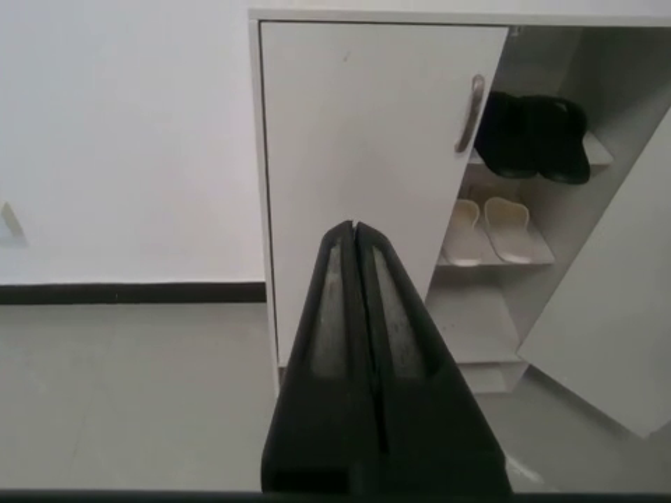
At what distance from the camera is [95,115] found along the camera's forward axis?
27.73 inches

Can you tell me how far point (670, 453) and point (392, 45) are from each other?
36.20 inches

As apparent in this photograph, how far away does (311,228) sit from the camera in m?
0.548

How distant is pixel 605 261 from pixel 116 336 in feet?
2.929

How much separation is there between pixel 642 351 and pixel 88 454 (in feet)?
2.962

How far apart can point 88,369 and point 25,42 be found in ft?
1.938

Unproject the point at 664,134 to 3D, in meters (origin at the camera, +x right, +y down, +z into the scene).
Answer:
(0.362, -0.128, 0.522)

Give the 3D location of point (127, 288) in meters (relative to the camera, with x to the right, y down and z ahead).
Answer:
(-0.442, 0.079, 0.963)

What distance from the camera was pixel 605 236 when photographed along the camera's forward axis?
62.2 cm

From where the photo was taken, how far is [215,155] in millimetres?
767

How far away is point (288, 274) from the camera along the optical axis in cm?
60.3

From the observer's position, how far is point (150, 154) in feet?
2.481

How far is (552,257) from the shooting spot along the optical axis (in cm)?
74.9

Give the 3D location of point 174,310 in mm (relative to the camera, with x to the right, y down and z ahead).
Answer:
(-352, 129, 989)

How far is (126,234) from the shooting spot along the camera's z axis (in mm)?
873

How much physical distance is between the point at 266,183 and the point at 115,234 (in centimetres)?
51.9

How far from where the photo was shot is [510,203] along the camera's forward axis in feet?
2.546

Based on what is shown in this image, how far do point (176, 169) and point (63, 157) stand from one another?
0.184 metres
